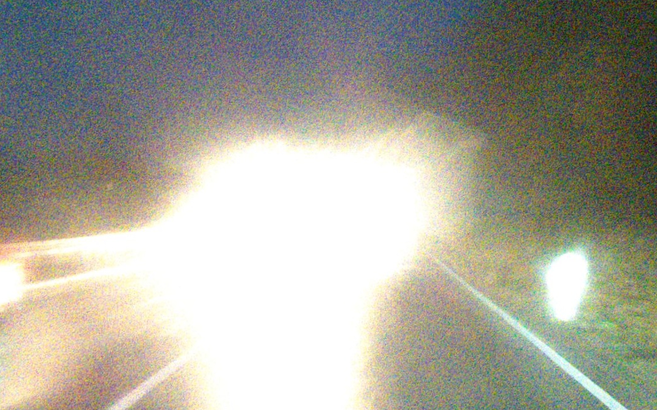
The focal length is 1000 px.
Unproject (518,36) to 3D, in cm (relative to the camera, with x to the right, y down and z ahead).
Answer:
(638, -543, 3319)

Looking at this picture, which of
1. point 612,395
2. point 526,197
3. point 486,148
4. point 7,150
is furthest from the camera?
point 7,150

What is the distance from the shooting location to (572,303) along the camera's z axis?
16645 mm

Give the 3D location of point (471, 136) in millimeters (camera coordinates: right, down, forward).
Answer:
(8448, -3881, 58469)

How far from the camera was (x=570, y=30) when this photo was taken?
99.7ft

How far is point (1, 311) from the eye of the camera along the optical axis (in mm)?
7273

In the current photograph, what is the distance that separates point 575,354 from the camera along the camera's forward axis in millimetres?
10224

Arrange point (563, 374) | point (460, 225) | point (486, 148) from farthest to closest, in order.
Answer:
point (460, 225) > point (486, 148) > point (563, 374)

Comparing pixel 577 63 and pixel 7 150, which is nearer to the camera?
pixel 577 63

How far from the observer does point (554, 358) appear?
1002 cm

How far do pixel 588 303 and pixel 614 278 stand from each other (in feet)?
8.11

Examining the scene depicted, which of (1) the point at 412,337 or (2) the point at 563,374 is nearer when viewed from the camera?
(2) the point at 563,374

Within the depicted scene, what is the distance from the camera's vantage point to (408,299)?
53.5 feet

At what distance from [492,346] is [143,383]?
395cm

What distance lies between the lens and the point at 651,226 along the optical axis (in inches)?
793

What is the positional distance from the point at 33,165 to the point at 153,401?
66.4m

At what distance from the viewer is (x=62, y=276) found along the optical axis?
21.6 meters

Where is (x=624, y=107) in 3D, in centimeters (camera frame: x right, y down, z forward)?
(822, -259, 2719)

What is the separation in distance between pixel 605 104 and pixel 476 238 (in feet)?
48.9

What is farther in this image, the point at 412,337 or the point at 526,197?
the point at 526,197

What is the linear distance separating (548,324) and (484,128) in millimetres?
39030

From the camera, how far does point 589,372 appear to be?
9064 mm

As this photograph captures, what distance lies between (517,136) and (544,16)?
1159cm
